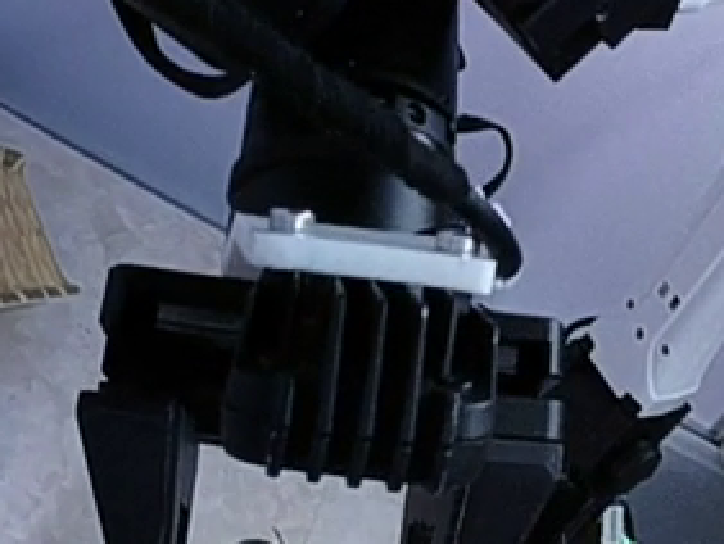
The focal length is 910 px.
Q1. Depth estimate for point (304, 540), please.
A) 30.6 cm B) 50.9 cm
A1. B)

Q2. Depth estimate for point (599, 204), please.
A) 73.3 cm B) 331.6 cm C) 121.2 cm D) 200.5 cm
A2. A)

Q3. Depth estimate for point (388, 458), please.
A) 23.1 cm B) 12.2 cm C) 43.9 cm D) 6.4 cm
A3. B)

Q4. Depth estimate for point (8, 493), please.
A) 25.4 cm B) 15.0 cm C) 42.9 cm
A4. C)

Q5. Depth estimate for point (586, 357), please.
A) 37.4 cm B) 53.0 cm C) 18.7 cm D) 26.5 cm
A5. B)

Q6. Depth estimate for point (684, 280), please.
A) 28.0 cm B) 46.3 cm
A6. B)

